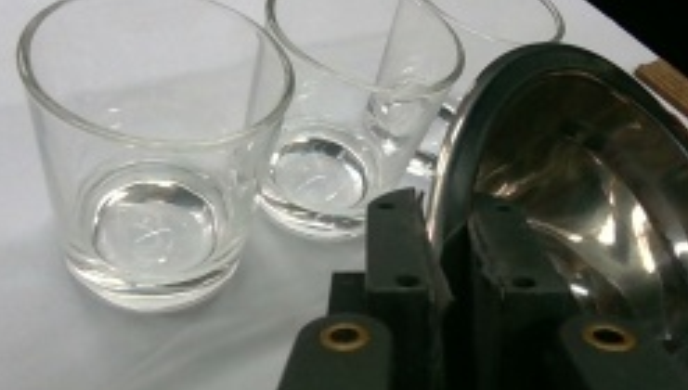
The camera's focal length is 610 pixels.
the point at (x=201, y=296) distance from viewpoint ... 22.0 centimetres
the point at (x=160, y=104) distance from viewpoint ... 22.4 centimetres
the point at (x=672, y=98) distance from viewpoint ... 42.1 centimetres
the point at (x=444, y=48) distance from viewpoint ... 23.3 centimetres
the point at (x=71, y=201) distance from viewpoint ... 18.1 centimetres
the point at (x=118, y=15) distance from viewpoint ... 19.3 centimetres
